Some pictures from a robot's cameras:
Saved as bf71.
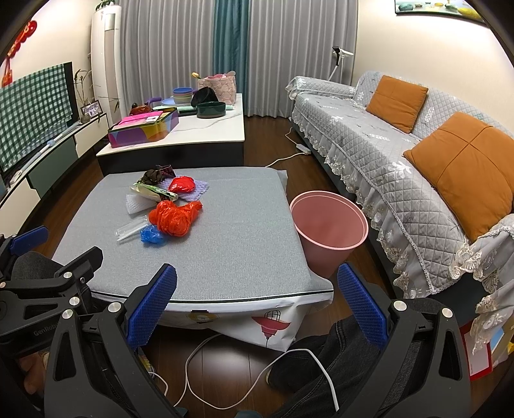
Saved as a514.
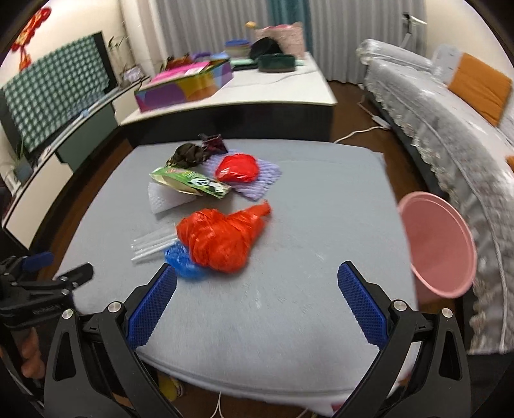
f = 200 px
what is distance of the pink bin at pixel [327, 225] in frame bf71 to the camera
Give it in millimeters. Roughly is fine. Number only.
690

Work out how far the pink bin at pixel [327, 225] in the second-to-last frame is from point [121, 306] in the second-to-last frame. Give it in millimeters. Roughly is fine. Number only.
703

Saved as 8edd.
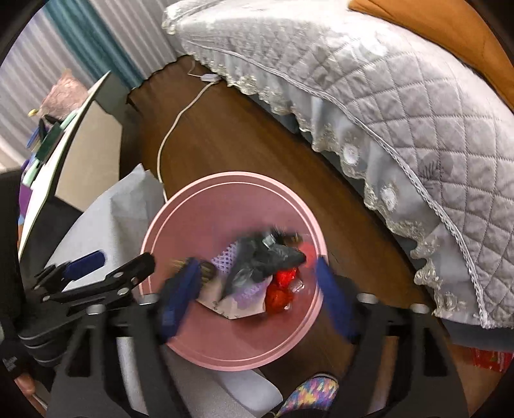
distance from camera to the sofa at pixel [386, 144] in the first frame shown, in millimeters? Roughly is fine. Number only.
685

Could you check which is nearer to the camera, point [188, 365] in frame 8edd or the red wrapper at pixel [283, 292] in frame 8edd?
point [188, 365] in frame 8edd

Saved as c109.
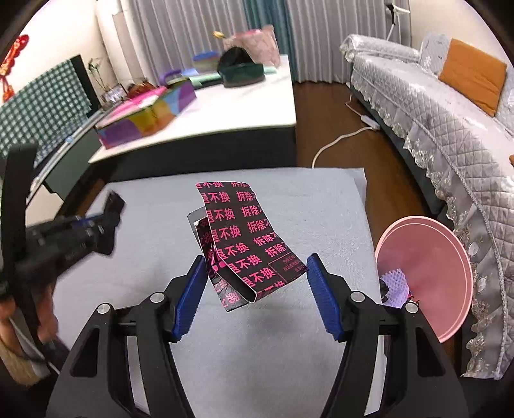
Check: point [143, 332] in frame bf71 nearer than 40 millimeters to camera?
No

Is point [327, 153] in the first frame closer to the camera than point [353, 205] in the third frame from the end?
No

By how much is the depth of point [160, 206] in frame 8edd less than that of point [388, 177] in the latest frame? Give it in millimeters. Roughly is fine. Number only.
357

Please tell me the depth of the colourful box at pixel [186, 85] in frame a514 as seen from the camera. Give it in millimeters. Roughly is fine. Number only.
380

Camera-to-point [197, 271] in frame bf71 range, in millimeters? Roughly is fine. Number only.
363

